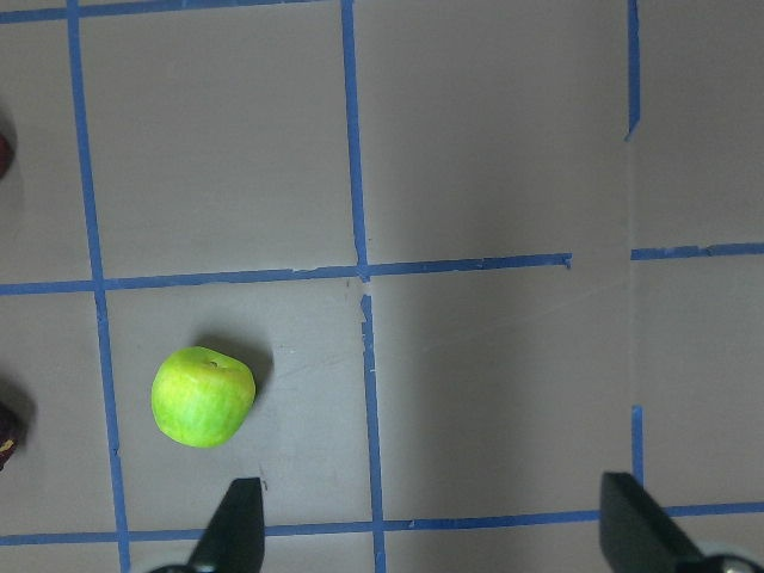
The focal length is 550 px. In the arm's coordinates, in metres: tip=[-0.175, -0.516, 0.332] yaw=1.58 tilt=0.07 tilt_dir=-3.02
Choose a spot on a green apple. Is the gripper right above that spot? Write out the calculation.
Green apple: pixel (203, 398)
Spot straight below the gripper: (405, 335)
Offset right in the picture ≈ -0.160 m
Offset up in the picture ≈ -0.037 m
Picture right, in the arm's axes = (cos(yaw), sin(yaw)) = (cos(1.58), sin(1.58)) = (-0.009, 1.000)
Picture up, in the arm's axes = (-sin(yaw), cos(yaw)) = (-1.000, -0.009)
Move = offset right × picture right + offset up × picture up = -0.160 × (-0.009, 1.000) + (-0.037) × (-1.000, -0.009) = (0.038, -0.160) m
Target = tip + move = (-0.175, -0.516) + (0.038, -0.160) = (-0.137, -0.676) m
Length of the move = √(0.038² + (-0.160)²) = 0.164 m
Lined up (within 0.02 m)? 0.164 ≥ 0.02, so no
